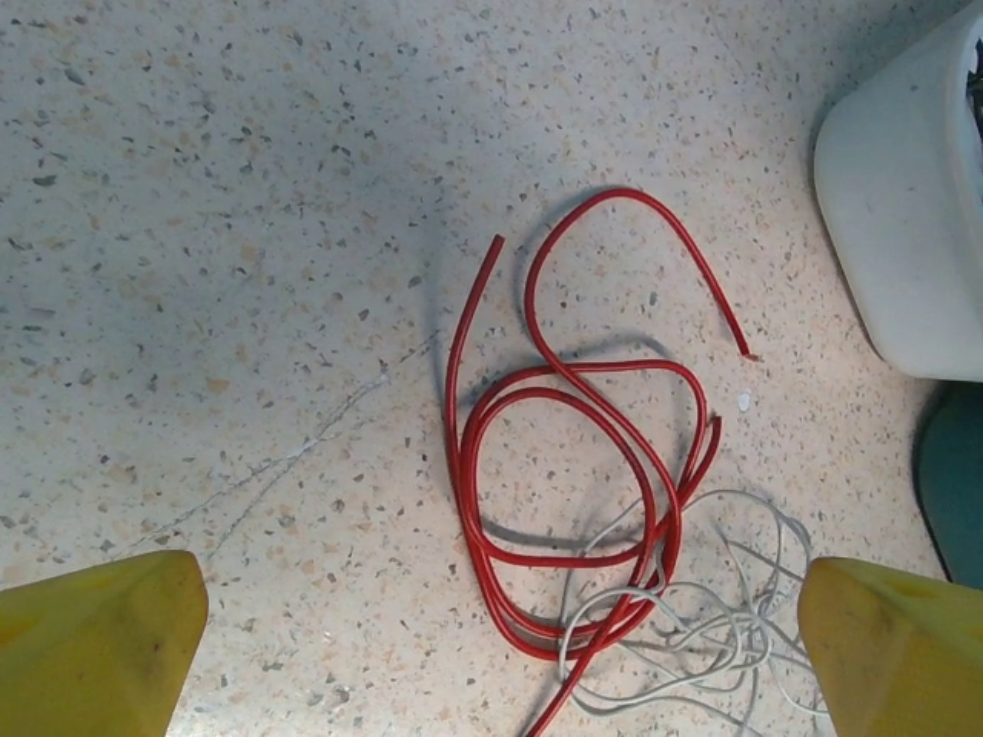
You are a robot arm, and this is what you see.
The distance separating the teal bin seen at (949, 444) from the fingertips is 29.8cm.
Lining the jaws up with the white bin seen at (899, 160) requires a translation of 15.4cm to the right and 4.0cm up.
Only counting the approach direction, the white bin seen at (899, 160) is forward of the fingertip plane by 17.6cm.
